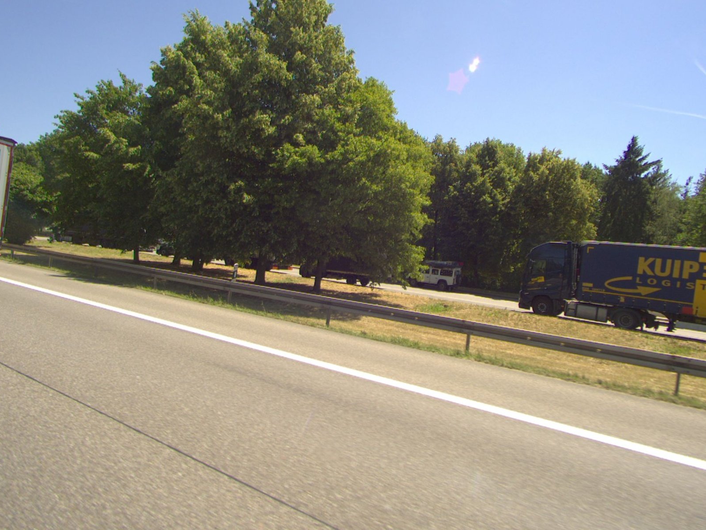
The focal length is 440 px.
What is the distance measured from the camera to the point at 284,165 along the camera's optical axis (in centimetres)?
1847

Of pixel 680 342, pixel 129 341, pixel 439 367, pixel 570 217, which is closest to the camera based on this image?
pixel 129 341

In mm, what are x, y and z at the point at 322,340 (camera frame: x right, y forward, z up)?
(-664, 9443, -1588)

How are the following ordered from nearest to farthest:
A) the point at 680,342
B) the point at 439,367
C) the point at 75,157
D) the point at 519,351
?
the point at 439,367 → the point at 519,351 → the point at 680,342 → the point at 75,157

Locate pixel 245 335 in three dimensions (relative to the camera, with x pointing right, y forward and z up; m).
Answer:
(-2.21, 9.01, -1.39)

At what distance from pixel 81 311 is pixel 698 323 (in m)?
23.0

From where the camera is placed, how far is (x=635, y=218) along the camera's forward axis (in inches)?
2459

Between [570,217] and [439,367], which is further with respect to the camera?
[570,217]

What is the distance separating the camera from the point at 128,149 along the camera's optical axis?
22.8 m

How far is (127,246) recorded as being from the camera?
25.0m

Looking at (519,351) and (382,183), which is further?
(382,183)

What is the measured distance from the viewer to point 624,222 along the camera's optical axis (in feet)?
210

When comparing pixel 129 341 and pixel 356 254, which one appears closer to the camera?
pixel 129 341

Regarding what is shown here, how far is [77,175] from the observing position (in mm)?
26678

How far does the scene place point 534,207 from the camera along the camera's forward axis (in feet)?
119

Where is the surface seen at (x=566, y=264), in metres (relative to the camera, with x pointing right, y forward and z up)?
(10.85, 21.76, 0.02)

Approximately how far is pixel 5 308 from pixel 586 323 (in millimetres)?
20649

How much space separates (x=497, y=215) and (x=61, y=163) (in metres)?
35.8

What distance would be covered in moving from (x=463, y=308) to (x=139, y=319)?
1640 centimetres

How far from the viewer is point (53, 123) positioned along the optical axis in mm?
29434

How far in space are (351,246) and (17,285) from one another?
503 inches

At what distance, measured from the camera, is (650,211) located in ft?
216

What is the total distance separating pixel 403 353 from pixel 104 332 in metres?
5.61
